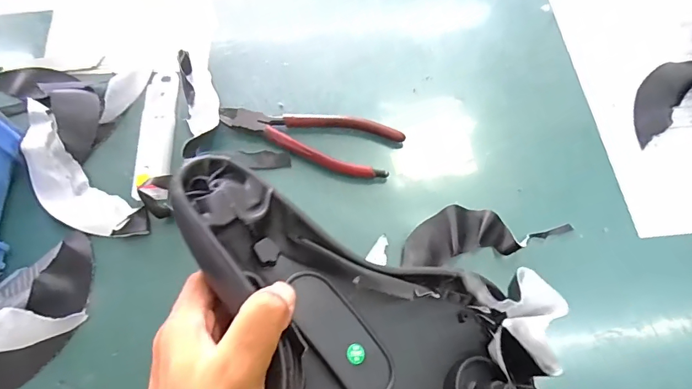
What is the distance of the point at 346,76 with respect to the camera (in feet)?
1.322

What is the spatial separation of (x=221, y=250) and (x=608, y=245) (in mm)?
298

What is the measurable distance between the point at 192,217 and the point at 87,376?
165mm

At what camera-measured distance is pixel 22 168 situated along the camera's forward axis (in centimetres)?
34.4

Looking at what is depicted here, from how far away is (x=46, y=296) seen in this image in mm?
302

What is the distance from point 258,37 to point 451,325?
316mm

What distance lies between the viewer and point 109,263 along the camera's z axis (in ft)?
1.055

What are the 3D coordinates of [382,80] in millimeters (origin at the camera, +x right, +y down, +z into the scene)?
(34, -106, 403)

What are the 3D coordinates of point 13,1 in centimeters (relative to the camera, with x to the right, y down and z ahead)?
(-33.8, -19.6, 44.0)

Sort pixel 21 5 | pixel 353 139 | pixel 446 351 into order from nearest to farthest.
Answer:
pixel 446 351
pixel 353 139
pixel 21 5

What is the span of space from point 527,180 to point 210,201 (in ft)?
0.852

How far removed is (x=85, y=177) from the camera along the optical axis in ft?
1.144

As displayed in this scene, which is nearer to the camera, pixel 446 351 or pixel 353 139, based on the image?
pixel 446 351

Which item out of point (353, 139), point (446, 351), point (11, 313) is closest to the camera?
point (446, 351)

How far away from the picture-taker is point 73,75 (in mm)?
393

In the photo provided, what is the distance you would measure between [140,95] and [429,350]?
31.9 centimetres

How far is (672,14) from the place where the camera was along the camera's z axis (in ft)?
1.498

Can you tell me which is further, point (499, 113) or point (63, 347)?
point (499, 113)

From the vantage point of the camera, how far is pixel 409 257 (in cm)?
32.5

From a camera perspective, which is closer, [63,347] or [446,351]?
[446,351]

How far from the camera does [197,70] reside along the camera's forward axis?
1.296 feet

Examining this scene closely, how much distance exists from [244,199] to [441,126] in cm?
21.2

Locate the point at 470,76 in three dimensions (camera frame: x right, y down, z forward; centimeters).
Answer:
(11.4, -10.8, 40.2)
